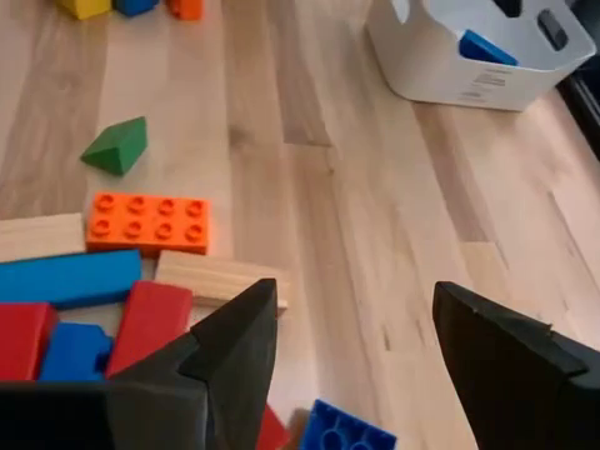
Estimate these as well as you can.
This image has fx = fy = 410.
* **gripper translation to the green block near (113, 151) (centimetres):** left by 13.6, up by 1.3, forward by 14.7
* **fingertips to the long blue brick near (80, 280) (centimetres):** 16.5
* **the orange block near (153, 224) side relative to gripper (left/right):** left
* **fingertips to the white bin near (416, 26) (centimetres):** right by 6.8, up by 9.4, forward by 27.7
* **end effector advance needed to reach the orange block near (153, 224) (centimetres):** 11.8
